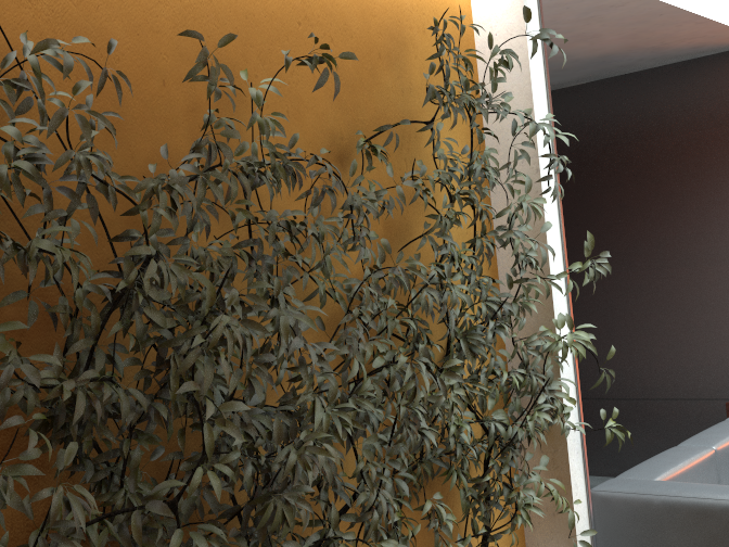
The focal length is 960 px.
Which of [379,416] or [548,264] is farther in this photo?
[548,264]

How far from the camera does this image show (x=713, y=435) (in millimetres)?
5215

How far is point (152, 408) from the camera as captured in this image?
234 centimetres

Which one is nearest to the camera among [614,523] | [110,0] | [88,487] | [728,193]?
[88,487]

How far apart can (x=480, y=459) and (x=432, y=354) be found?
72 cm

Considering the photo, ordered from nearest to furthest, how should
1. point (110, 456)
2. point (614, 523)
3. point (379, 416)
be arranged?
point (110, 456)
point (379, 416)
point (614, 523)

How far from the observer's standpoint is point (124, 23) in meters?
2.72

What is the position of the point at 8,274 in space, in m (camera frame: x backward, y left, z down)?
(-2.40, 0.88, 0.00)

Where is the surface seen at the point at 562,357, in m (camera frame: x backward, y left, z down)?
(-3.60, -0.75, 0.32)

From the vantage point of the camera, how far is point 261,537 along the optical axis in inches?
92.5

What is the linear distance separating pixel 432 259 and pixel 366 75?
75cm

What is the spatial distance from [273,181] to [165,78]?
44 centimetres

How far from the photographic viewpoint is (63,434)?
7.44 ft

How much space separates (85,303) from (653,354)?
550 centimetres

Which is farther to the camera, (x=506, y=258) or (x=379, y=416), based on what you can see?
(x=506, y=258)

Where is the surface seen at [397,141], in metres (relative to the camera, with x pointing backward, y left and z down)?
(-3.40, -0.12, -0.46)

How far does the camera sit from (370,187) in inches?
127

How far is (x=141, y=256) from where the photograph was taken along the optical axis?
2324 mm

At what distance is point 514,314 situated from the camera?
3.56 metres

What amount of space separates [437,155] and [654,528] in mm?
1931

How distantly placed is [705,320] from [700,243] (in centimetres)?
55

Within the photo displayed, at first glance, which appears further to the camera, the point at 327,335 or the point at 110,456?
the point at 327,335

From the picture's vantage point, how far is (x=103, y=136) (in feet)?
8.67
